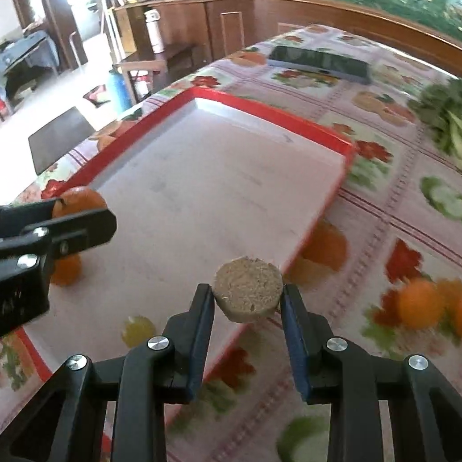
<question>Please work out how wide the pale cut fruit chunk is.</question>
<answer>2.9 cm.</answer>
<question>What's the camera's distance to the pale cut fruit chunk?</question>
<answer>10.9 cm.</answer>
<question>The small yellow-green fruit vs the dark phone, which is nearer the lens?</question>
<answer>The small yellow-green fruit.</answer>
